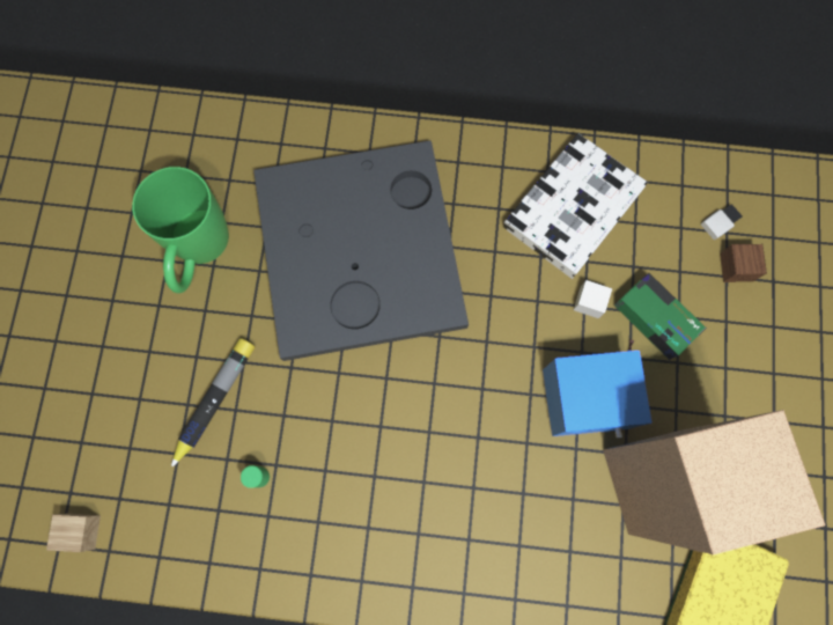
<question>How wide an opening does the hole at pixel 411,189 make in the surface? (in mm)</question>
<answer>44</answer>
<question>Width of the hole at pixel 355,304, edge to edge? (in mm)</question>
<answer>51</answer>
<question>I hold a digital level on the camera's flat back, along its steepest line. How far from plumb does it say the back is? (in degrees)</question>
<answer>77</answer>
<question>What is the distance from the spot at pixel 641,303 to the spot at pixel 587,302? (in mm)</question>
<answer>53</answer>
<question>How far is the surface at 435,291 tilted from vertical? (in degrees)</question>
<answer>90</answer>
